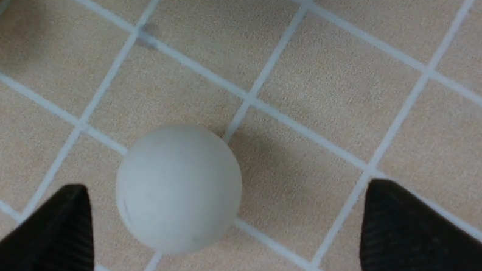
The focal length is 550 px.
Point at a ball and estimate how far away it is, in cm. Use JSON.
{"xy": [179, 171], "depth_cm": 16.0}
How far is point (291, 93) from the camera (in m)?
0.195
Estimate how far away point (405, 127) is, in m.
0.192
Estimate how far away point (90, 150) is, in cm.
19.9
